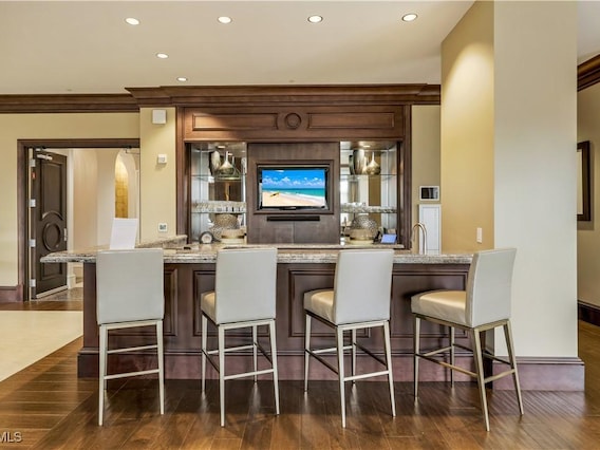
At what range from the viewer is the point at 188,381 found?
2993 millimetres

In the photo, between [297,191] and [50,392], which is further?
[297,191]

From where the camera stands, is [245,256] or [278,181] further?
[278,181]

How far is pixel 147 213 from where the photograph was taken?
528cm

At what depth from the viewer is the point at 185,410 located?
2562mm

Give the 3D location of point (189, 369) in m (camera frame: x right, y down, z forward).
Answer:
(-0.83, 1.08, 3.05)

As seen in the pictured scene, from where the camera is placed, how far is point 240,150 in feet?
18.0

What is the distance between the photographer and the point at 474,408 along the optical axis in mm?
2642

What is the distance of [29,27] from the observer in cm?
348

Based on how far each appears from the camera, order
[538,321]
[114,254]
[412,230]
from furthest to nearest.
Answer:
[412,230]
[538,321]
[114,254]

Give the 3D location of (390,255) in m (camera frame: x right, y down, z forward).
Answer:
(0.56, 0.19, 2.56)

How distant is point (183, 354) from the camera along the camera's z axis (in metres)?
3.04

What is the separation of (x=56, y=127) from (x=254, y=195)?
10.0ft

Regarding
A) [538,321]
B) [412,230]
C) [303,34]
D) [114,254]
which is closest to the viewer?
[114,254]

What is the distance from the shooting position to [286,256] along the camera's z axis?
2815 mm

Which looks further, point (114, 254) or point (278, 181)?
point (278, 181)

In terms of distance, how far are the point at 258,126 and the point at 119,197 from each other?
218 inches

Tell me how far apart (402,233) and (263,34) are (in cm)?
296

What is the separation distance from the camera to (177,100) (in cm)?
522

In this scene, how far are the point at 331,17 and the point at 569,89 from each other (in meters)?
1.85

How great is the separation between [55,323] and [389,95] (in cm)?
486

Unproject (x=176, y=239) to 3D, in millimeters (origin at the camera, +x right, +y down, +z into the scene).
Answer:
(-1338, 154, 4397)

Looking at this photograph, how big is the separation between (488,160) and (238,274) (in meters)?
1.98
